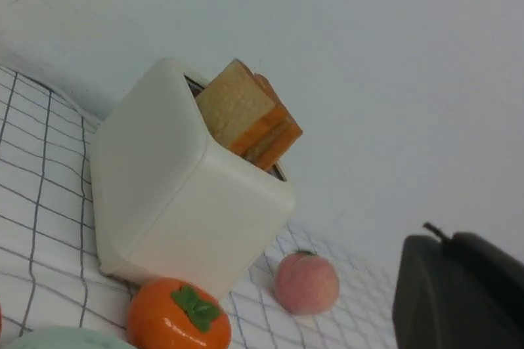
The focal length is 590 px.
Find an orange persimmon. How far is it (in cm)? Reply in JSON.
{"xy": [178, 321], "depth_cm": 46.9}
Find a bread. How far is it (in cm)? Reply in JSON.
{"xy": [243, 113], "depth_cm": 53.2}
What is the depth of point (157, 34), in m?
0.791
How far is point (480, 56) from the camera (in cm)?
89.4
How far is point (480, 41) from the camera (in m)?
0.883
